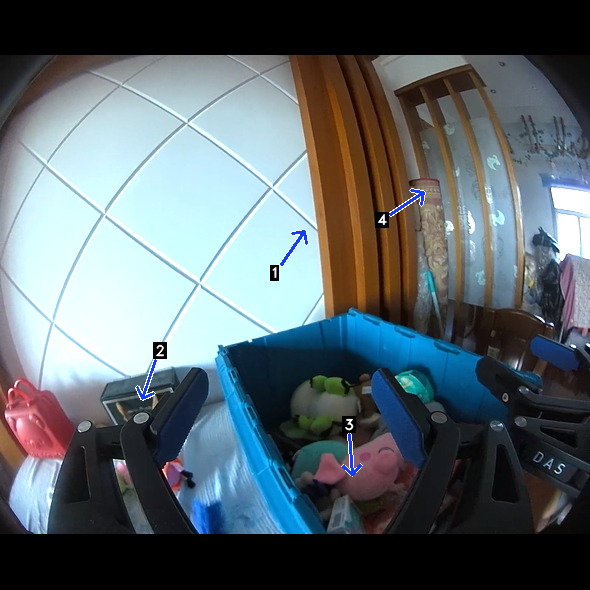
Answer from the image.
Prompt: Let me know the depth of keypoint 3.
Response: Roughly 237 mm.

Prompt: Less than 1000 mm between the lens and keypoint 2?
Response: Yes

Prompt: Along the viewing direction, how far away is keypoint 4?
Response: 934 mm or so.

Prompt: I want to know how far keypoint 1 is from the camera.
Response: I'd say 834 mm.

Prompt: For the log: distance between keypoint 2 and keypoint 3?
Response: Approximately 621 mm.

